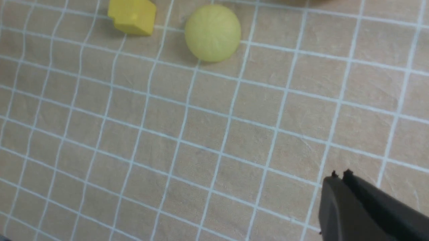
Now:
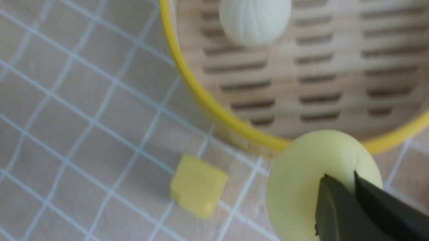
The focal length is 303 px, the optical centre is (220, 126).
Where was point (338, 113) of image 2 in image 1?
out of view
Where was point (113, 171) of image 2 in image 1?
[82, 35]
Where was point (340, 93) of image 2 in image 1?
out of view
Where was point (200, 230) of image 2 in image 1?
[146, 48]
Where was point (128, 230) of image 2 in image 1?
[103, 68]
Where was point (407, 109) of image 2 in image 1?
out of view
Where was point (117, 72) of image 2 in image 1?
out of view
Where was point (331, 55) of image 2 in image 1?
out of view
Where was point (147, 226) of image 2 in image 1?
[113, 60]
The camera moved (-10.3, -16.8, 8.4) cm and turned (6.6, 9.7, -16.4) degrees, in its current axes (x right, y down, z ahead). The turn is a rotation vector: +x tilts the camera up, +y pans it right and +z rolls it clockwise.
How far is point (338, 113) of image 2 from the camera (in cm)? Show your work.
Same point in image 1: out of view, so can't triangulate
Depth by eye ≈ 23.2 cm
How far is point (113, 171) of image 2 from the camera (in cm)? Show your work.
Same point in image 1: (82, 35)
Lens distortion: small
With the camera's turn undone = (82, 35) rotated by (-6.6, -9.7, 16.4) degrees = (51, 21)
Shift in y = 21 − 171 = -150 px
Pixels from centre = 21 − 126 = -105 px
Depth = (focal length × move down − pixels from centre × move ahead) / shift = (303 × (-16.8) − (-105) × 8.4) / (-150) = (-5090.4 − (-882)) / (-150) = -4208.4 / (-150) = 28.1 cm
